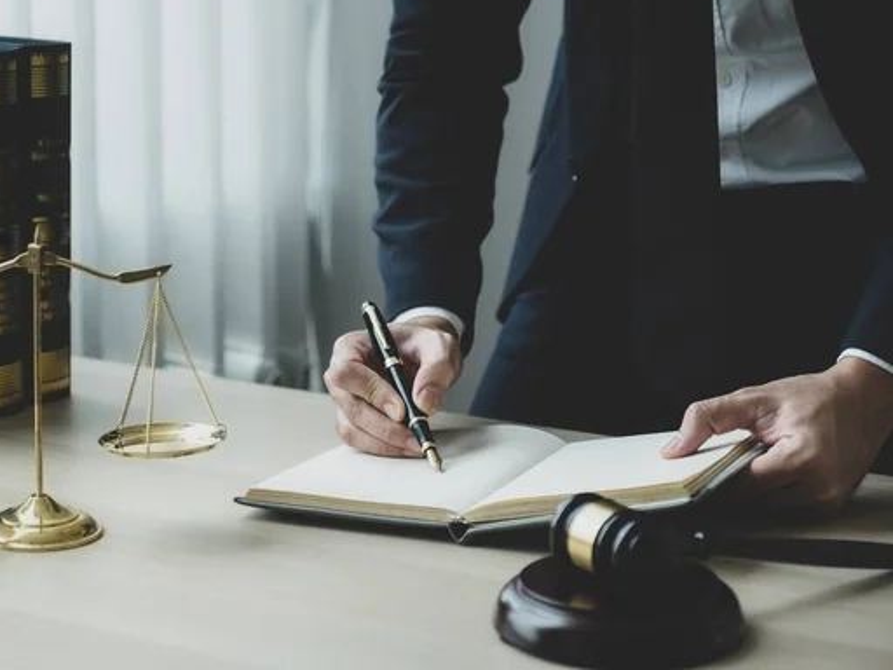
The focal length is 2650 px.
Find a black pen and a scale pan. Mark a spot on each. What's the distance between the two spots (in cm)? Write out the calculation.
Black pen: pixel (400, 381), depth ≈ 166.4 cm
Scale pan: pixel (163, 440), depth ≈ 157.5 cm
Offset across the image ≈ 14.6 cm
Depth offset = 166.4 − 157.5 = 8.9 cm
Straight-line distance = √(offset across the image² + depth offset²) = √(14.6² + 8.9²) = 17.1 cm
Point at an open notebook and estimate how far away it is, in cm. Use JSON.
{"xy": [497, 477], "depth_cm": 156.7}
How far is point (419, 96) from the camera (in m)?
1.928
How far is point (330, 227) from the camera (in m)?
2.405
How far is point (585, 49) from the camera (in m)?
1.889
